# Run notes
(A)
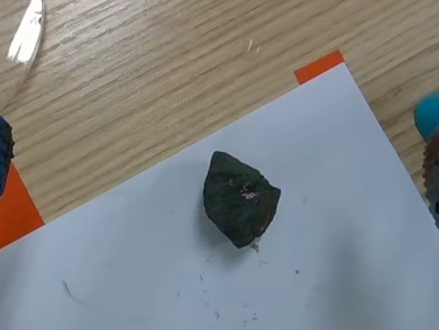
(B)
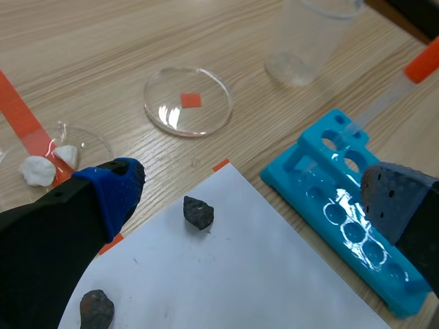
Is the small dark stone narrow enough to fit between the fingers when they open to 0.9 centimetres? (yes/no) no
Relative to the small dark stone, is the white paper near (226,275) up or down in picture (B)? down
